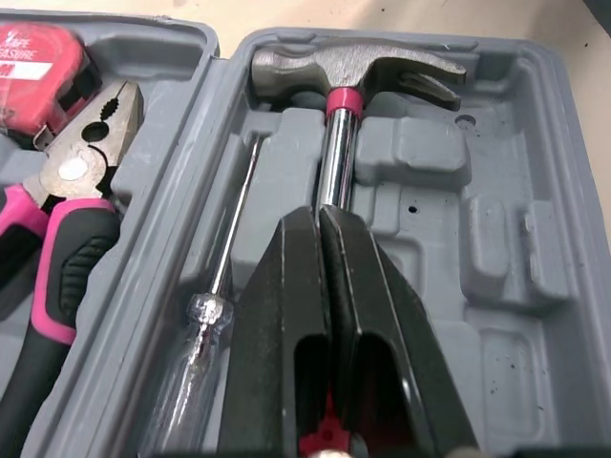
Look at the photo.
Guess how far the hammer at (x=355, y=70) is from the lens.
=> 0.131 meters
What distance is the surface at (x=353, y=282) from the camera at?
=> 0.066 meters
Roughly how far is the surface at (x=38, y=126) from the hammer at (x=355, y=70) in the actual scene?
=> 0.120 meters
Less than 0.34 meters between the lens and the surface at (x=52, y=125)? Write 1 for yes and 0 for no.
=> 1
